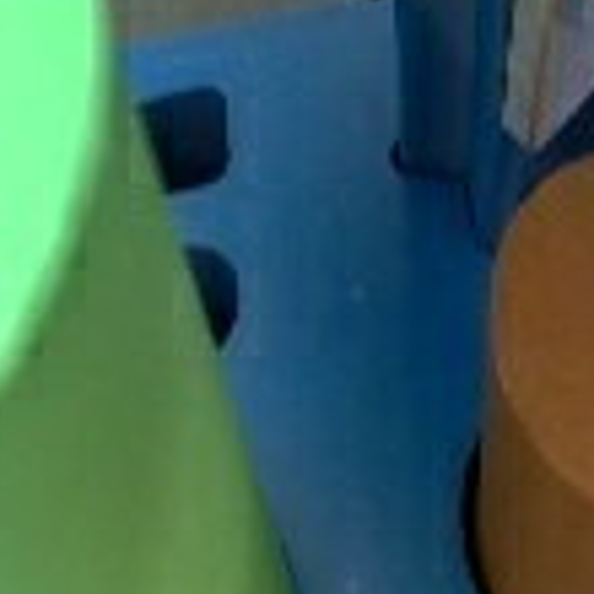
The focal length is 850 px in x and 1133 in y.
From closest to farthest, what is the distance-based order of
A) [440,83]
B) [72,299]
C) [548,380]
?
[72,299] → [548,380] → [440,83]

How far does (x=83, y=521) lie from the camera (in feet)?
0.214

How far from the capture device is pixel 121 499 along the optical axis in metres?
0.069

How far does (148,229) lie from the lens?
0.070 metres

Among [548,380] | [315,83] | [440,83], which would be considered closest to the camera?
[548,380]

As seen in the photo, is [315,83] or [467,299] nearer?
[467,299]

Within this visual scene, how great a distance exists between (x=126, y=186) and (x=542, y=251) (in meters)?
0.062

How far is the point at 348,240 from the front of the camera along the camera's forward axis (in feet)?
0.574

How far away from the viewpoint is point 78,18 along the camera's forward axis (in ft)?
0.206

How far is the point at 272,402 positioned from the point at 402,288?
3.0 centimetres

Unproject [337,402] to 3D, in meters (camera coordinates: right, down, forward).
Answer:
(0.008, 0.014, 0.160)

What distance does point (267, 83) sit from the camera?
0.644 ft

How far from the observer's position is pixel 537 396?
10.1 cm

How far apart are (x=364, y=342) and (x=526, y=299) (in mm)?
61

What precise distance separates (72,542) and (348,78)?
0.141 metres

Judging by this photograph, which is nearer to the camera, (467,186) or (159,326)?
(159,326)

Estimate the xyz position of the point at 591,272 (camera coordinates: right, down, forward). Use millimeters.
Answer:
(38, -2, 106)

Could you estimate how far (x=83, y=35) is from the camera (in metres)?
0.062

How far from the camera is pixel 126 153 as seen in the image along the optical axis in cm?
6.5

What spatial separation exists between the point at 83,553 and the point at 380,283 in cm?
10.9

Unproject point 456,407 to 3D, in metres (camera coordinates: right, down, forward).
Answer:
(0.030, 0.015, 0.156)

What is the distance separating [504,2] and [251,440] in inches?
2.94
